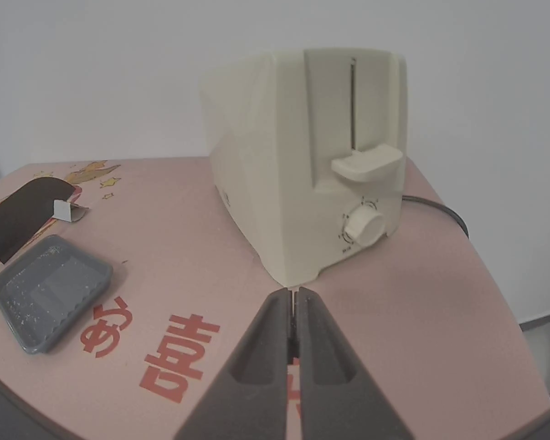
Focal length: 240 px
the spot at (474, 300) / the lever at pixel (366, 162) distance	13.5 cm
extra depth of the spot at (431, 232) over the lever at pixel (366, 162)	7.2 cm
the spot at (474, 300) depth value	14.0 cm
